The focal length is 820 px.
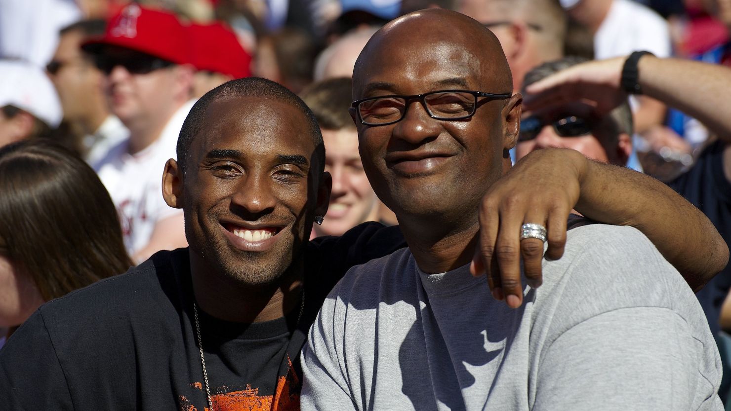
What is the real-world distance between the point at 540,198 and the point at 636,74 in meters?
2.22

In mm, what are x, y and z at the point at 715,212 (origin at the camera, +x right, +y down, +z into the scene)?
(1550, 33, 3629)

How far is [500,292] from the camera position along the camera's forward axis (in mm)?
1705

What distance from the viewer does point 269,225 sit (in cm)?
254

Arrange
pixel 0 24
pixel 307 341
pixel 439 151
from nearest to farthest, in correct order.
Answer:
pixel 439 151, pixel 307 341, pixel 0 24

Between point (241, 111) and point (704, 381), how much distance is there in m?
1.56

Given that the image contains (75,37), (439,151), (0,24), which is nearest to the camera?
(439,151)

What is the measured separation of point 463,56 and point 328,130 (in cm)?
206

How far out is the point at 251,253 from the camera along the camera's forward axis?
2545 millimetres

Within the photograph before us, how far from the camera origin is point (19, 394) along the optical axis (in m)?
2.54

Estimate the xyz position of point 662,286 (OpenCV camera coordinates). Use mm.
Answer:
(644, 177, 1780)

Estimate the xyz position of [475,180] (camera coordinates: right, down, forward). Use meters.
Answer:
(0.28, -0.06, 2.11)

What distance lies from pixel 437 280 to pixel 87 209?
1775 millimetres

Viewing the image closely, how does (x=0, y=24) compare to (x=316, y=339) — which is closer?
(x=316, y=339)

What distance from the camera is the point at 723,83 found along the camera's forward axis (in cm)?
344

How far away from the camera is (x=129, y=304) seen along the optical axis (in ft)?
8.84

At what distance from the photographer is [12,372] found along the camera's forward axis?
2.57 metres

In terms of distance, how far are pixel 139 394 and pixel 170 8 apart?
19.1 feet

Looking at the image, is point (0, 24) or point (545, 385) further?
point (0, 24)

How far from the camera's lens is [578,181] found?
1.81 m

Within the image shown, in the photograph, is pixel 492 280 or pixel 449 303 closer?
pixel 492 280

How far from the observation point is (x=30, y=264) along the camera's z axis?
3213 millimetres

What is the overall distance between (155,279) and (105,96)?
11.2 feet
